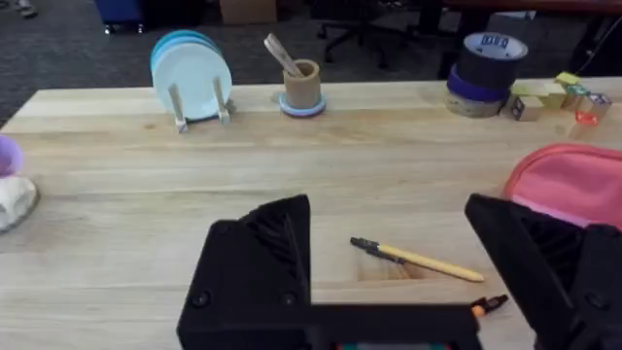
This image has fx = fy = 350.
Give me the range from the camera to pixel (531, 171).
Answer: 0.40 m.
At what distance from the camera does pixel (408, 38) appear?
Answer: 2.80 m.
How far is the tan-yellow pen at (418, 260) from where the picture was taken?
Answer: 0.39 m.
